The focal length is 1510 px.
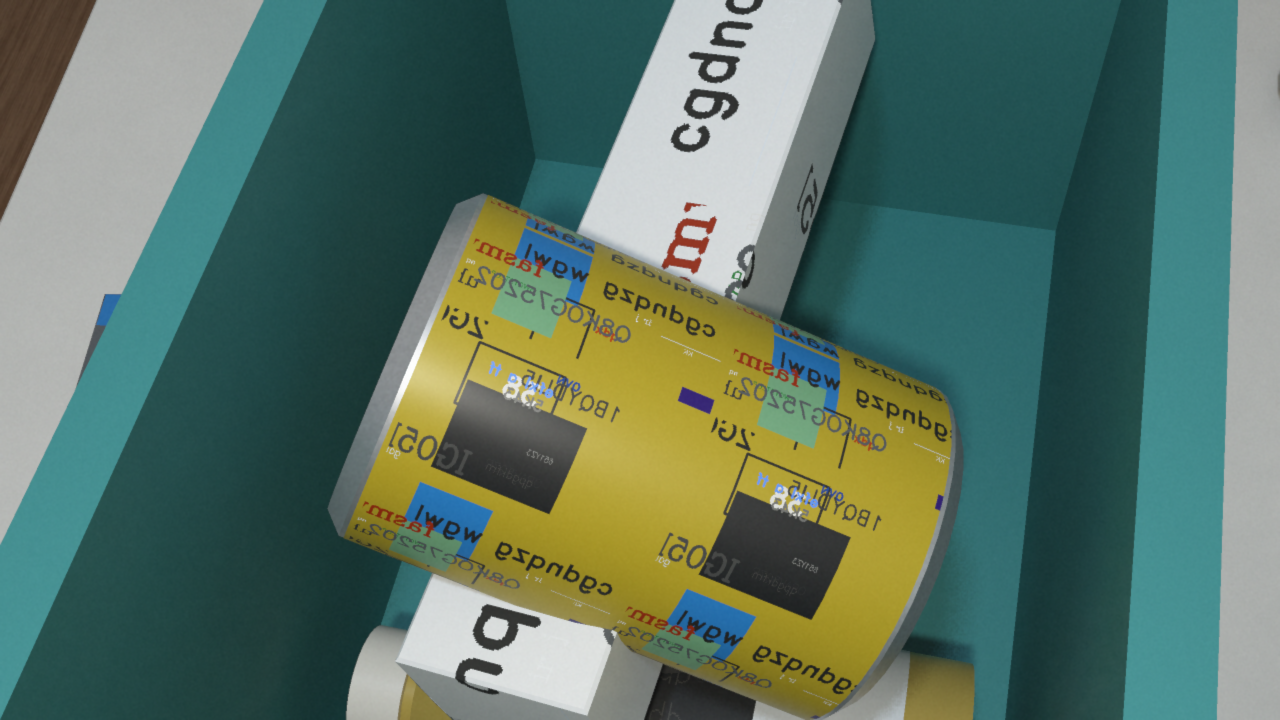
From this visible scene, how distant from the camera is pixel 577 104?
1.586 ft

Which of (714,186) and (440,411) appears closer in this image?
(440,411)

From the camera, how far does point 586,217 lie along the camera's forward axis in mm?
346

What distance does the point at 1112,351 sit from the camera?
0.31 m

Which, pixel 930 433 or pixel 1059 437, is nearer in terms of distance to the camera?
pixel 930 433

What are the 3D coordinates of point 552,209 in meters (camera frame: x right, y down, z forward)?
(-0.029, -0.050, 0.501)

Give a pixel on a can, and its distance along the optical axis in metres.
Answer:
(654, 464), 0.273 metres

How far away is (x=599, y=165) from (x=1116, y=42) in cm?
18.0

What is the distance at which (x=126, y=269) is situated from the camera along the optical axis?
50.2cm

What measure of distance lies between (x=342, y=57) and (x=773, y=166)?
0.325 ft

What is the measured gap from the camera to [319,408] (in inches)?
13.99

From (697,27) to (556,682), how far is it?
0.545 feet

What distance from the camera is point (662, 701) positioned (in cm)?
34.2

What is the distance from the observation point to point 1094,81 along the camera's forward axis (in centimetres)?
42.5

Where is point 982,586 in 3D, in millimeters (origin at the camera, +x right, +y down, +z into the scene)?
(95, 63, 421)

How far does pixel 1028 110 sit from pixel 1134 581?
8.98 inches

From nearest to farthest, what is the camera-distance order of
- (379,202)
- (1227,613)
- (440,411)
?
(440,411) < (379,202) < (1227,613)

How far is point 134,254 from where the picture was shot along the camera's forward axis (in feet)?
1.66
